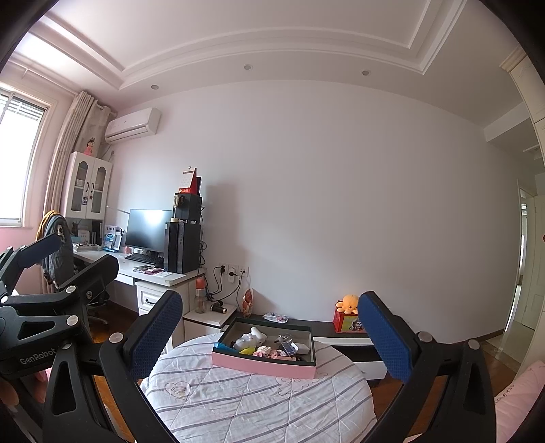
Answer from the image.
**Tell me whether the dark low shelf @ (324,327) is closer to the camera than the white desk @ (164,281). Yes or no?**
no

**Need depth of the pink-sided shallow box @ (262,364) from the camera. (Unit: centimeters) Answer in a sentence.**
Seen from the camera, the pink-sided shallow box @ (262,364) lies at a depth of 47 cm.

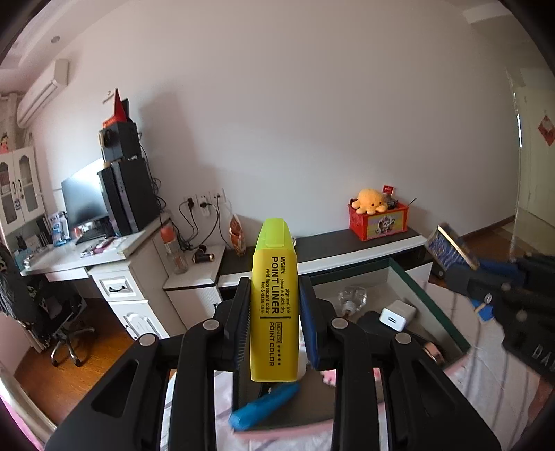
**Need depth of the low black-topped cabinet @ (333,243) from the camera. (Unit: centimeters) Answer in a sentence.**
Seen from the camera, the low black-topped cabinet @ (333,243) lies at a depth of 117 cm.

